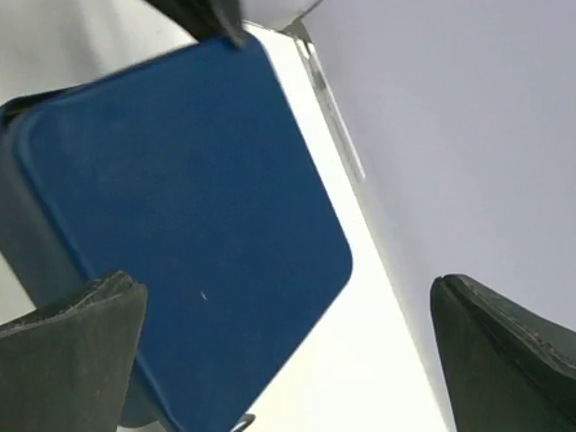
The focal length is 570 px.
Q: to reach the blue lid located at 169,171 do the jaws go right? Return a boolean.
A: False
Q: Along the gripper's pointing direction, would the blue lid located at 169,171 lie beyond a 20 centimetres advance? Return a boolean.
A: False
